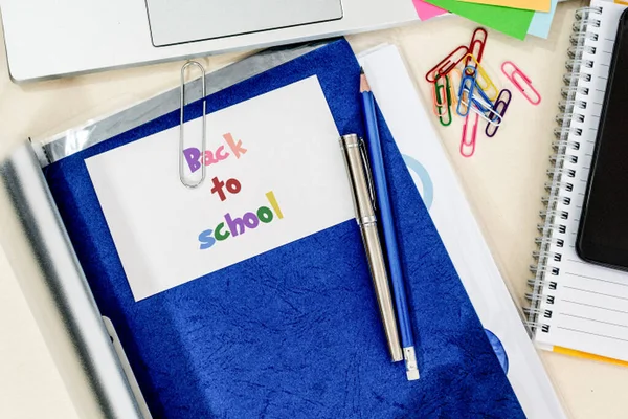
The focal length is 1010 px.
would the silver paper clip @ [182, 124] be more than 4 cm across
No.
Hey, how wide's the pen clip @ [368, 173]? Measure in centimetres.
Roughly 0.3 cm.
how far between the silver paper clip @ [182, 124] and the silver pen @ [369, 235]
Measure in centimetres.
Roughly 13.0 cm.
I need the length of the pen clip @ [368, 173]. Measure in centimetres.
Roughly 4.4 cm.
